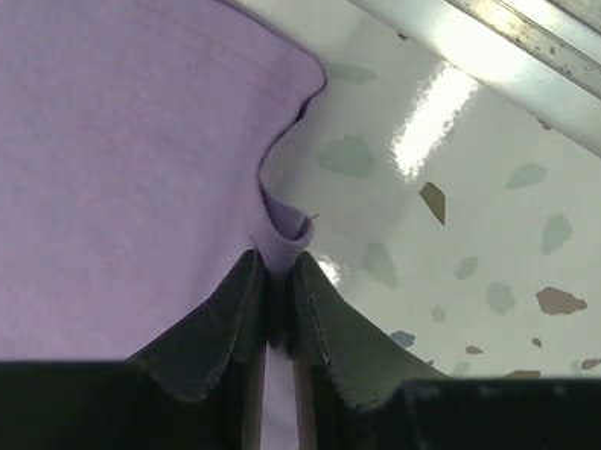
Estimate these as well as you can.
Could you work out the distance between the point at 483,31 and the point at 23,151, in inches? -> 7.3in
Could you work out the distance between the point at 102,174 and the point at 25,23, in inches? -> 2.5in
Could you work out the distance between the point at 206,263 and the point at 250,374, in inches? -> 5.9in
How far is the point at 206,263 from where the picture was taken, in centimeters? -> 24.7cm
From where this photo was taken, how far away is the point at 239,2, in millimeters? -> 207mm
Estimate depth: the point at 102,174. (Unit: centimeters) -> 23.4cm
